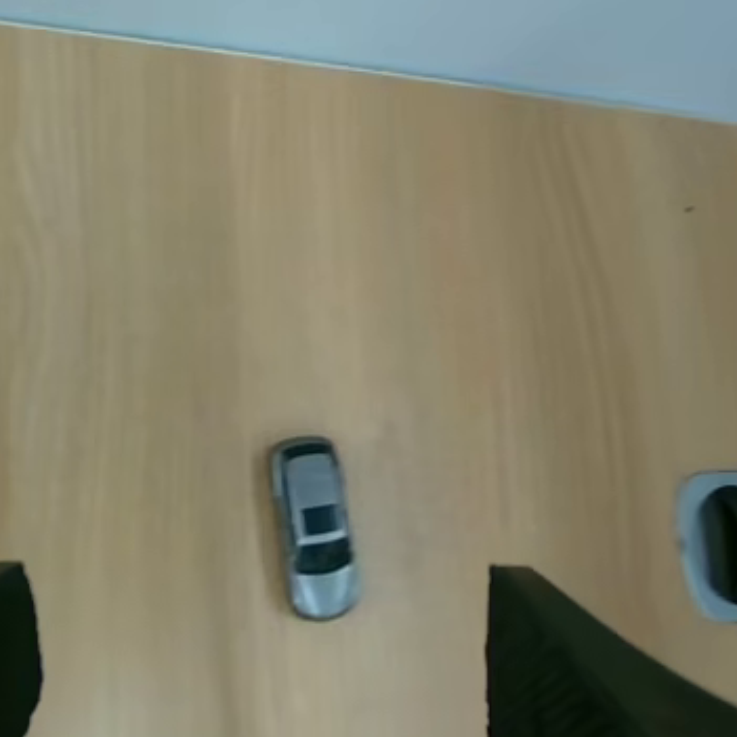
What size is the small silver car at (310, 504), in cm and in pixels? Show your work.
Physical size ~ 6.7 cm
Edge pixels: (299, 437), (329, 617)
Apparent size = sqrt((329 - 299)**2 + (617 - 437)**2) = 182 px
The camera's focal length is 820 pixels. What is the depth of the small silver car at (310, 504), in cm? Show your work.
Distance from the camera = focal length * physical size / apparent size = 820 * 6.7 / 182 = 30.2 cm
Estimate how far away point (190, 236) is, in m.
0.329
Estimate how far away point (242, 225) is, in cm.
33.7
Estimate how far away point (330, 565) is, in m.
0.299
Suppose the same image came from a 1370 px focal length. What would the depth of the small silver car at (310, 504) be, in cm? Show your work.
Distance from the camera = focal length * physical size / apparent size = 1370 * 6.7 / 182 = 50.4 cm
